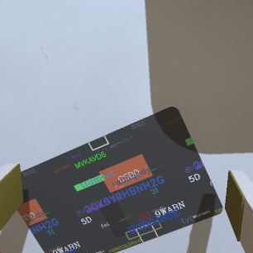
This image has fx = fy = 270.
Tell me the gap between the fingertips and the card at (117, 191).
roughly 23 mm

